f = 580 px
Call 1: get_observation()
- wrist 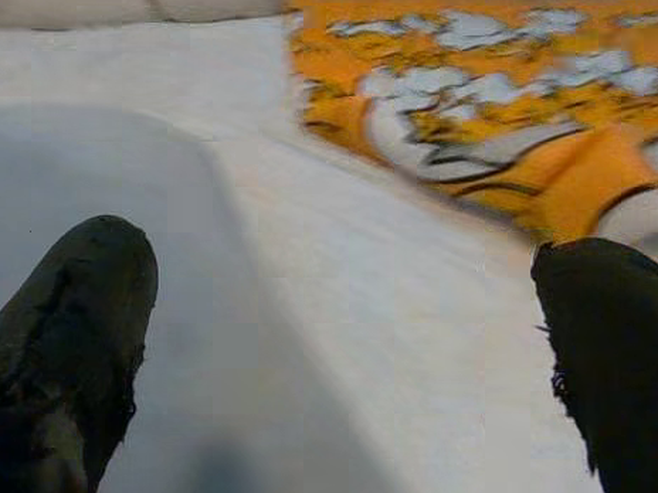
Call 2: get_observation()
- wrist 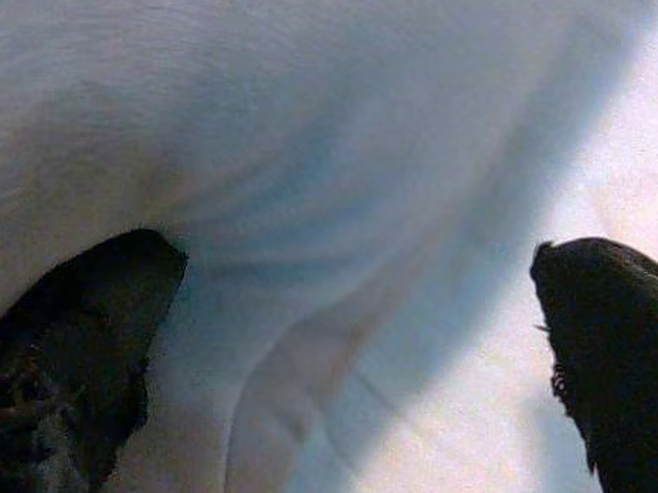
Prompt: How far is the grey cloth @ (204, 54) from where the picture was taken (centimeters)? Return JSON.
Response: {"estimate_cm": 6.5}

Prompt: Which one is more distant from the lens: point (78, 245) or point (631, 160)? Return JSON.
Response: {"estimate": "point (631, 160)"}

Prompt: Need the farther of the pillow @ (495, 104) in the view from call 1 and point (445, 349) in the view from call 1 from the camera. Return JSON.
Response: {"estimate": "pillow @ (495, 104) in the view from call 1"}

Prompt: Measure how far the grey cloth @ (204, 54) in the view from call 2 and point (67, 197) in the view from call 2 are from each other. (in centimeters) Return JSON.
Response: {"estimate_cm": 2.3}

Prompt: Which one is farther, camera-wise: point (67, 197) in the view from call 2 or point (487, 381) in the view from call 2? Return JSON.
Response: {"estimate": "point (487, 381) in the view from call 2"}

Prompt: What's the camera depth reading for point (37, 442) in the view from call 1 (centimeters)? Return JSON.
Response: {"estimate_cm": 6.1}

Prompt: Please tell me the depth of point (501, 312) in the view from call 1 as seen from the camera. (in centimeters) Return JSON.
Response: {"estimate_cm": 37.7}

